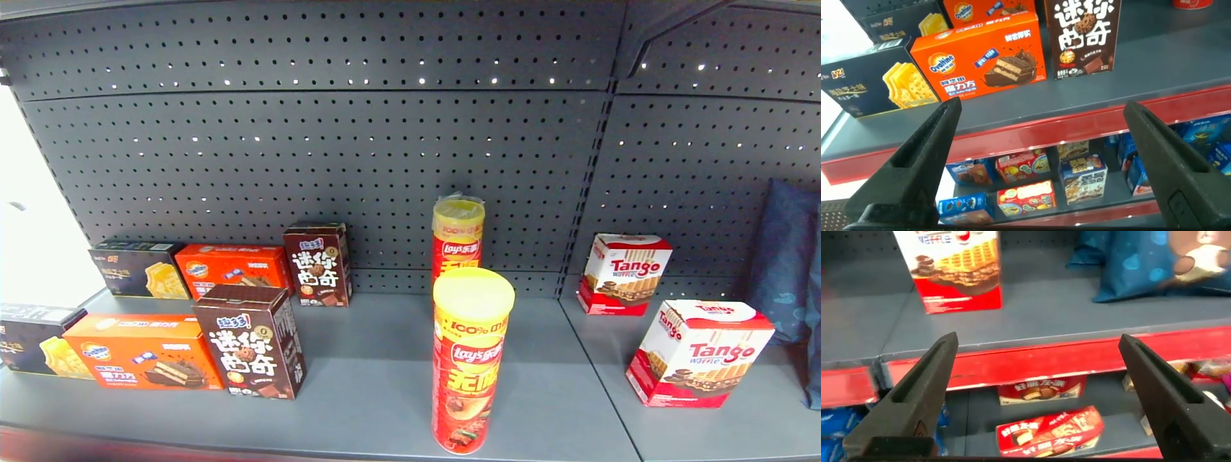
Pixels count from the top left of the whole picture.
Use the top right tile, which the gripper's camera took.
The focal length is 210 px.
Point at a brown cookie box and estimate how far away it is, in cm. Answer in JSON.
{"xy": [1084, 35], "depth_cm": 27.9}
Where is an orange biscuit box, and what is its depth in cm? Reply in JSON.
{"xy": [981, 61], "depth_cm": 29.5}
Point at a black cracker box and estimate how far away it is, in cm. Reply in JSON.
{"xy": [873, 83], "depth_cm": 32.1}
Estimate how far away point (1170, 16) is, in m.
0.402
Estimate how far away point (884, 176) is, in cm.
7.4
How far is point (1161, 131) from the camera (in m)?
0.098
